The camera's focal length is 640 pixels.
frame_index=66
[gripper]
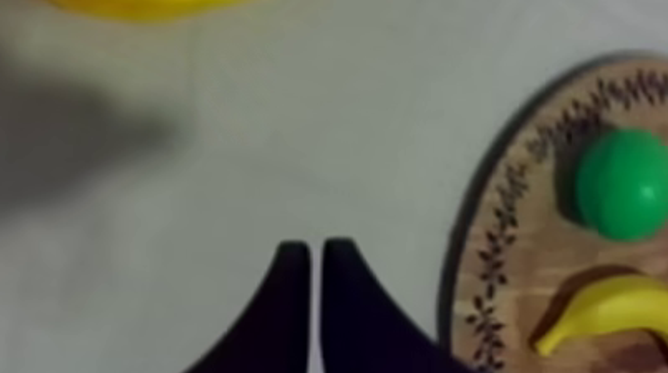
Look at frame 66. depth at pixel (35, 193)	31.8 centimetres
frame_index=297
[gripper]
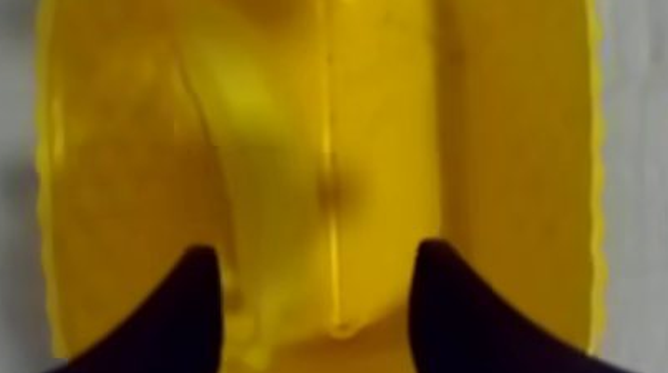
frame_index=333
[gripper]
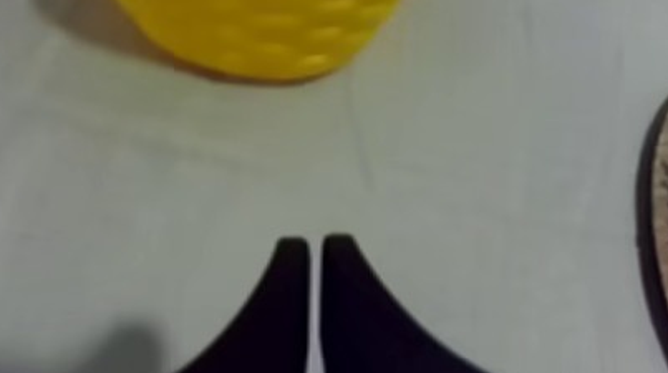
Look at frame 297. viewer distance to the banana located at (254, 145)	30.5 centimetres
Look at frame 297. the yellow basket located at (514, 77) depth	24.8 centimetres
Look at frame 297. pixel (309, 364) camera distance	31.3 centimetres
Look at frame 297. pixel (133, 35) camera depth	25.6 centimetres
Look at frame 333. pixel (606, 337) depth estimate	31.0 centimetres
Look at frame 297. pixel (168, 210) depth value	28.6 centimetres
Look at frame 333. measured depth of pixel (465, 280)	31.6 centimetres
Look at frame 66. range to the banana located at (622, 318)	37.5 centimetres
